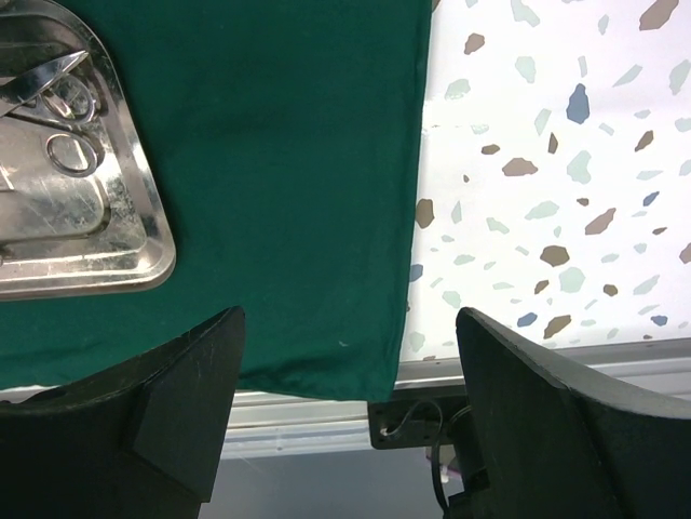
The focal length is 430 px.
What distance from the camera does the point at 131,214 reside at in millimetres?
256

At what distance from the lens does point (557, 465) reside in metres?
0.076

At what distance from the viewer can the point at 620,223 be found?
0.899ft

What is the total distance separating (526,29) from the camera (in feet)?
0.687

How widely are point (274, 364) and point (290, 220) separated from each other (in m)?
0.125

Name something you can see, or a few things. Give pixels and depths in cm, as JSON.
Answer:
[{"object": "cloth", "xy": [293, 162], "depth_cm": 24.2}]

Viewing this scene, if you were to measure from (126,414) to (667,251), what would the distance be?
0.335m

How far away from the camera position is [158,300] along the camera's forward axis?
11.51 inches

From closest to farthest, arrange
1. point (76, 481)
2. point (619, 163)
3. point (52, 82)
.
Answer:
point (76, 481) < point (52, 82) < point (619, 163)

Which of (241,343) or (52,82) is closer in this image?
(241,343)

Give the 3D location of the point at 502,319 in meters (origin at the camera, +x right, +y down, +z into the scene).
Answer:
(0.111, 0.040, 0.318)

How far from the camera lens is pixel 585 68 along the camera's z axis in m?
0.220

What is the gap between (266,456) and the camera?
0.401 metres

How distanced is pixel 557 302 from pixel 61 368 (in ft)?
1.239

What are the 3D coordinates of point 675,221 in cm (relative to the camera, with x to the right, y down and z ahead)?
(21.0, -3.0, 27.4)

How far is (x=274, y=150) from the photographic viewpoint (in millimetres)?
238

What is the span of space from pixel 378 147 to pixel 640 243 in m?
0.192

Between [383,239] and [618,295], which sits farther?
[618,295]
